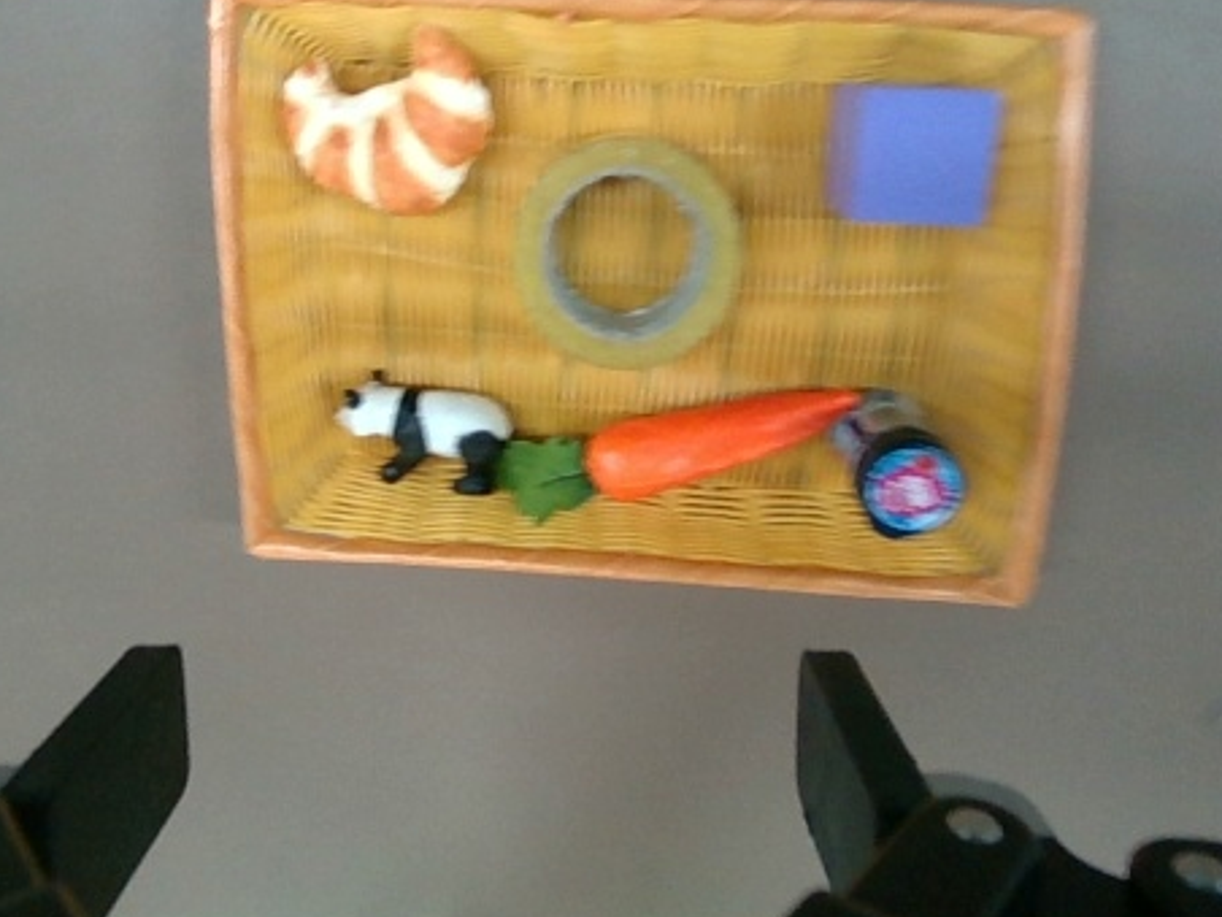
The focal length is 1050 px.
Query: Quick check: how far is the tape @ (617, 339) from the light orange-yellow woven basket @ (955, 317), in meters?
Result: 0.178 meters
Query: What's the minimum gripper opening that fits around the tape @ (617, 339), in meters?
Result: 0.108 meters
